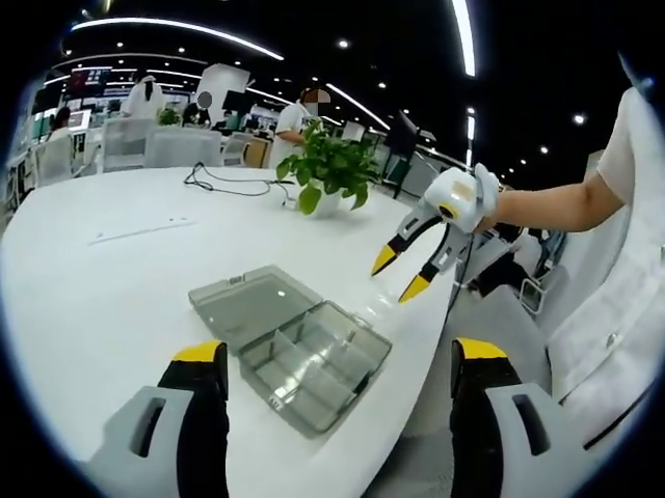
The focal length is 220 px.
Could you work out the distance between the point at (488, 136) and the point at (425, 169), in centimetres?
Answer:
Around 204.3 centimetres
Please determine how far apart the point at (375, 175) and the point at (356, 95) are. Give it in centimetres.
Answer:
Around 497.9 centimetres
So how far away from us is the point at (244, 372) in this picture, in centimetres?
Answer:
Around 19.7 centimetres
I wonder if the point at (356, 95) is further away from the camera than the point at (425, 169).
Answer:
No
How far is the point at (244, 372) to the point at (459, 350), in centimetres?
Answer:
Around 21.5 centimetres
